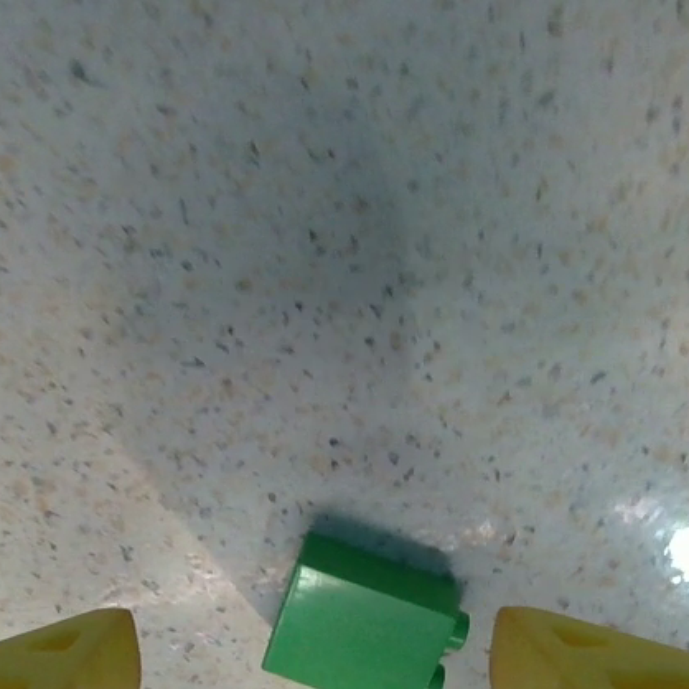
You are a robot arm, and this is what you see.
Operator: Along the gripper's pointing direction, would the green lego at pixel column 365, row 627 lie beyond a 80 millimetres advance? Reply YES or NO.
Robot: NO
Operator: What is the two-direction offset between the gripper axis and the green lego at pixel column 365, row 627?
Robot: To center the green lego at pixel column 365, row 627 on the tool axis, the gripper moves 0.5 inches right and 1.6 inches down.
